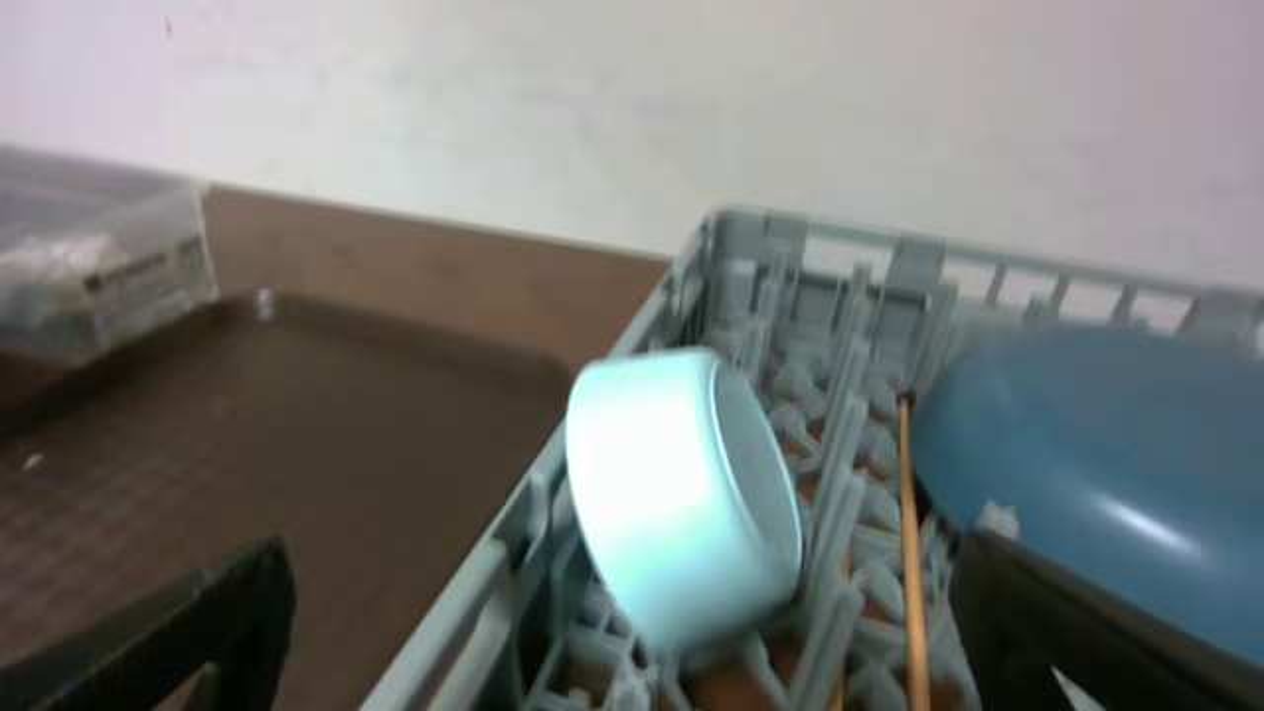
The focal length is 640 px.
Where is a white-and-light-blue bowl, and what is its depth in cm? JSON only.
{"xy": [682, 496], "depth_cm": 20.7}
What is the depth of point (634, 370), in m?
0.25
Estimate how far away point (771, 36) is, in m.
0.52
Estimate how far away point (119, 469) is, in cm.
34.5
